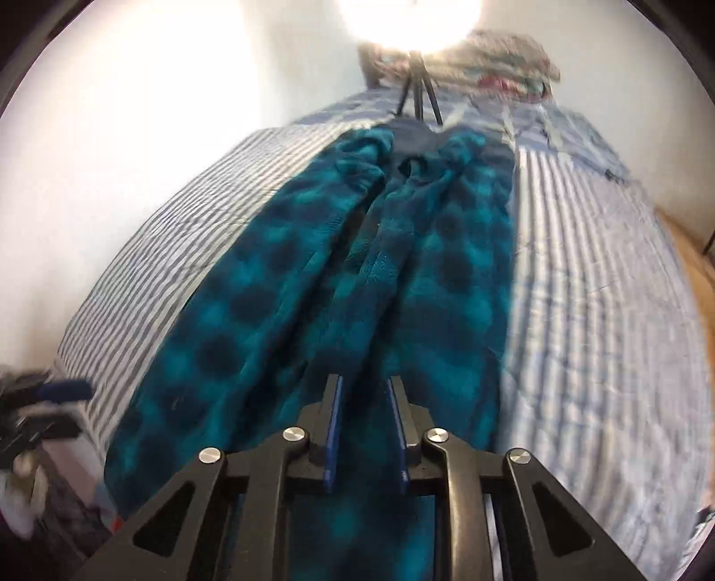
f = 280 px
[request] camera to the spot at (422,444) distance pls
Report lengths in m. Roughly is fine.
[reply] 0.08 metres
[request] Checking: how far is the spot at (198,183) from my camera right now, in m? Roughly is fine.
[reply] 0.46 metres
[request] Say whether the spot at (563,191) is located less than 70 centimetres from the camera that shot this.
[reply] Yes
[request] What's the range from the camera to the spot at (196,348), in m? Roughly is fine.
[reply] 0.19 metres
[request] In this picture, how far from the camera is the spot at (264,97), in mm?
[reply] 546 millimetres
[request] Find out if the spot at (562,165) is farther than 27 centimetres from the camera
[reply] Yes
